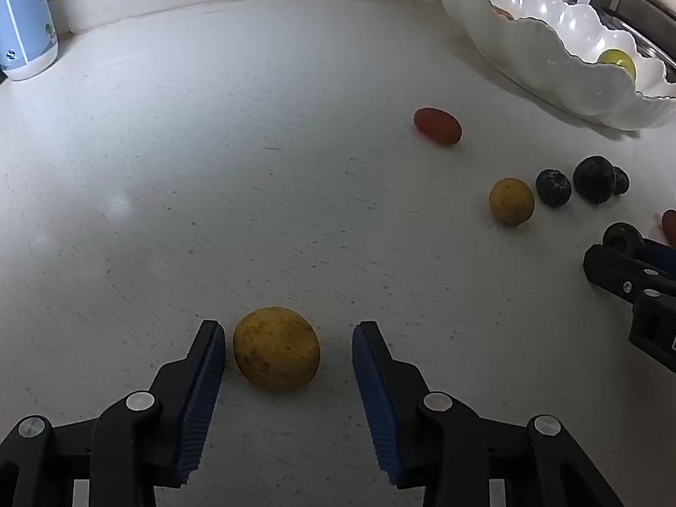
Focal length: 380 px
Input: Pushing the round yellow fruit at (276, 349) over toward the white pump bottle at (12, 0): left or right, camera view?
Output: Left
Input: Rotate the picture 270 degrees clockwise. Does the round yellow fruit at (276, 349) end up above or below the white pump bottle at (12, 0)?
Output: Above
